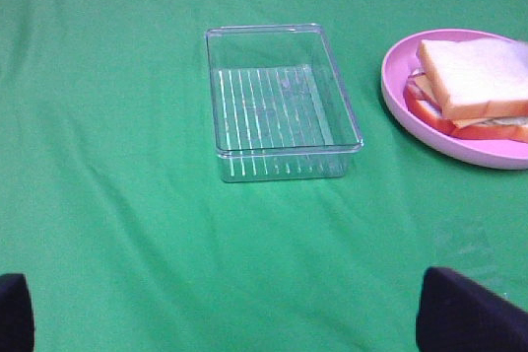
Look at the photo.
fingertip-to-plate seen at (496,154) distance	16.6 inches
